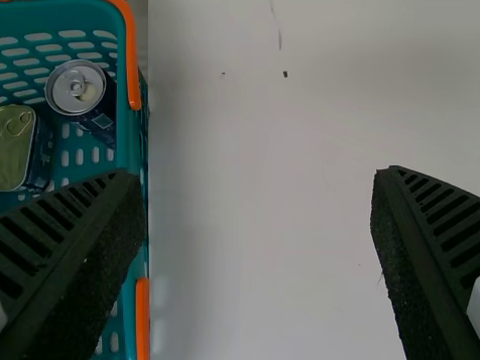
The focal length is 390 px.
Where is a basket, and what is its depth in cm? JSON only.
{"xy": [18, 32], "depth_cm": 37.3}
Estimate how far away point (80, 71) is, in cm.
35.3
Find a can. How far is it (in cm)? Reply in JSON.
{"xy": [79, 89], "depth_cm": 34.9}
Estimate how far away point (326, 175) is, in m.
0.344
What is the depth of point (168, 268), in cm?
32.2
